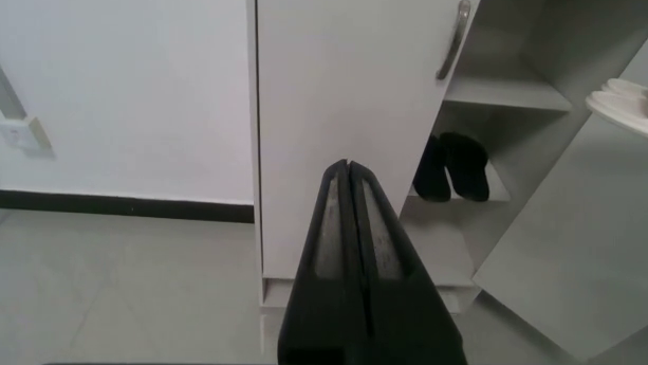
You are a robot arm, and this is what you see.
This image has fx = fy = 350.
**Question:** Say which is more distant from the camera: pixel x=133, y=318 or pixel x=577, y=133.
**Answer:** Pixel x=133, y=318

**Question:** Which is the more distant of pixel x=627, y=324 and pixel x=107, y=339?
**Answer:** Pixel x=107, y=339

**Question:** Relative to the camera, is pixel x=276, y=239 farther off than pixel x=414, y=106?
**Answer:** Yes

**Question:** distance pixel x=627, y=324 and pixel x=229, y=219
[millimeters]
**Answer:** Approximately 844 millimetres

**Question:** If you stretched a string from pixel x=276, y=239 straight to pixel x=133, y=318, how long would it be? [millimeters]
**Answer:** Approximately 414 millimetres

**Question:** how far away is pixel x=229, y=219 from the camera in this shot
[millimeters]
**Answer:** Approximately 938 millimetres

